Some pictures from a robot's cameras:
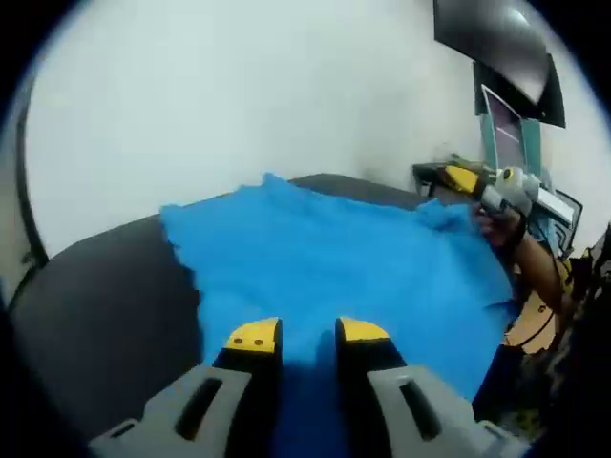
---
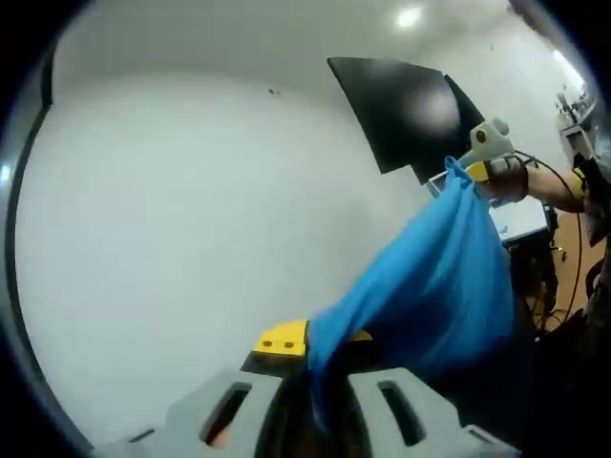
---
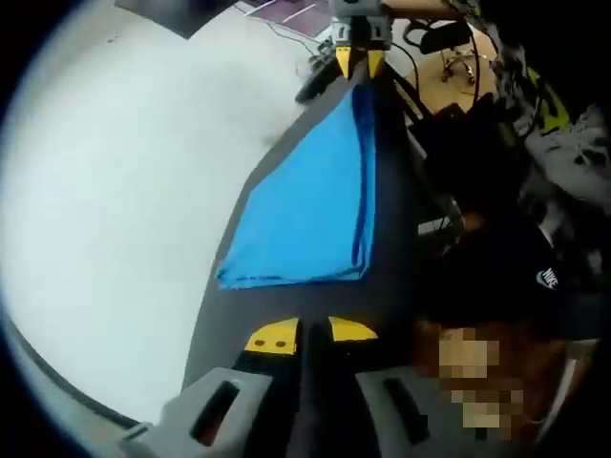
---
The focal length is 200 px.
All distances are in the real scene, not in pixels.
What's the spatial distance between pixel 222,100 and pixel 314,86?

~59.6 cm.

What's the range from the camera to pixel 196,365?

~39.9 cm.

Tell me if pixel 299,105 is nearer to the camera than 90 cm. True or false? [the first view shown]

True.

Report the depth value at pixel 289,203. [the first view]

~43.5 cm.

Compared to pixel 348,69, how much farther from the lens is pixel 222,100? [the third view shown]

~62.9 cm.

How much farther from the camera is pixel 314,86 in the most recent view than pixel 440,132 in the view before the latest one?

54.3 cm.

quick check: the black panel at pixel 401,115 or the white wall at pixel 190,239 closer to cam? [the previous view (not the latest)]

The black panel.

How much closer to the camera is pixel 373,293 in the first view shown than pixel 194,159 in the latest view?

51.3 cm.

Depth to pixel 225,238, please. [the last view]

~65.1 cm.

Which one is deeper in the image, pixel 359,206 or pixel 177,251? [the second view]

Pixel 359,206.

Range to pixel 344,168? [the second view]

~138.2 cm.

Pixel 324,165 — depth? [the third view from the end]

~78.3 cm.

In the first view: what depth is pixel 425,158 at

~121.0 cm.

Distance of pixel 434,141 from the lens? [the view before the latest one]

~51.8 cm.

